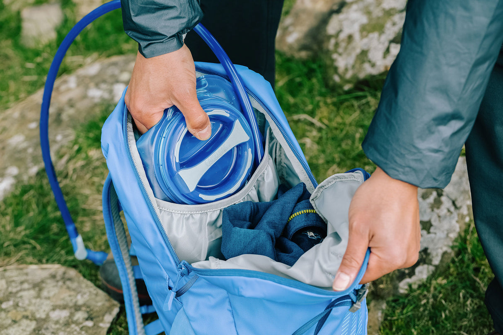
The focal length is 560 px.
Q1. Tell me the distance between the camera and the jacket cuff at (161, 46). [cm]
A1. 82.9

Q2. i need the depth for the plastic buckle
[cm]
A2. 79.3

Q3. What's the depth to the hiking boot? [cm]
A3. 118.6

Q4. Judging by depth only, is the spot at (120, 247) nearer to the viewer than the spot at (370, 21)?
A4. yes

